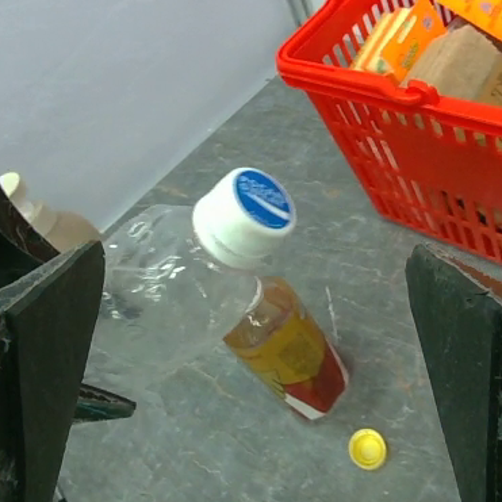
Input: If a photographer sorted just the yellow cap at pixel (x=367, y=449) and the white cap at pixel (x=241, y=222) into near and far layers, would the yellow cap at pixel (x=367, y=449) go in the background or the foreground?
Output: the background
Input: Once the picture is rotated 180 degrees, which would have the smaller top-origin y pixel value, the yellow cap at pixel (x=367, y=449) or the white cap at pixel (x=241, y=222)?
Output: the yellow cap
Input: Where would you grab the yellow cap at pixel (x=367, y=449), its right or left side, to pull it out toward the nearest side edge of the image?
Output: right
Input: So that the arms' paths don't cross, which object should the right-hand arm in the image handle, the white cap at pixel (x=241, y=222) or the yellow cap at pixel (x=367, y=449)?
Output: the yellow cap
